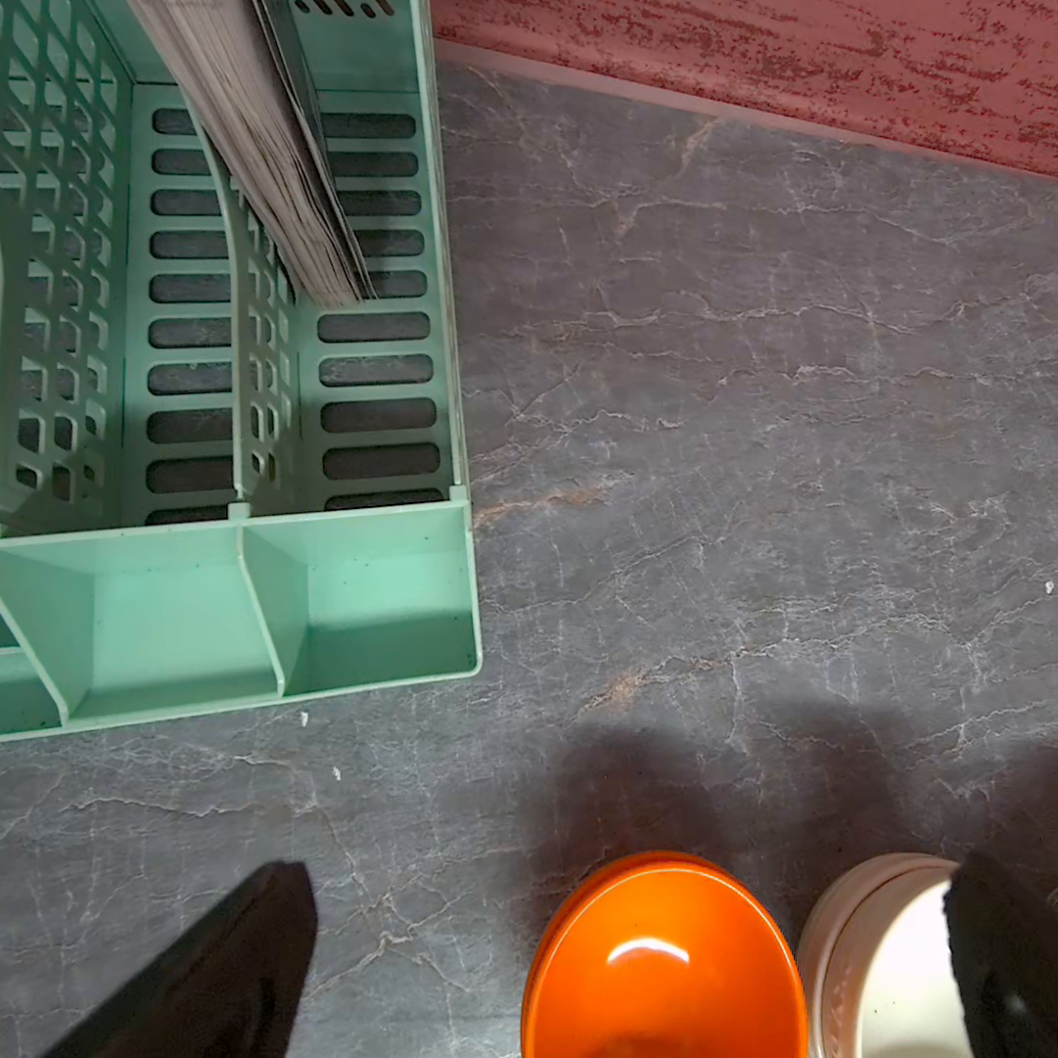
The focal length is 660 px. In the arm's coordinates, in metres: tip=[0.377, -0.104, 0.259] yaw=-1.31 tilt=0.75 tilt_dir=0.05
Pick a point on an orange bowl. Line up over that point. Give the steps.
Orange bowl: pixel (663, 1002)
Going straight down, the gripper lands at: (532, 754)
Offset right in the image ≈ 0.061 m
Offset up in the image ≈ -0.099 m
Image right, in the arm's axes = (cos(yaw), sin(yaw)) = (cos(-1.31), sin(-1.31)) = (0.258, -0.966)
Image up, in the arm's axes = (-sin(yaw), cos(yaw)) = (0.966, 0.258)
Move = offset right · image right + offset up · image up = 0.061 · (0.258, -0.966) + (-0.099) · (0.966, 0.258) = (-0.080, -0.084) m
Goal = tip + move = (0.377, -0.104) + (-0.080, -0.084) = (0.297, -0.188) m
Distance to move = √((-0.080)² + (-0.084)²) = 0.116 m
Lined up before moving (within 0.02 m)? 0.116 ≥ 0.02, so no
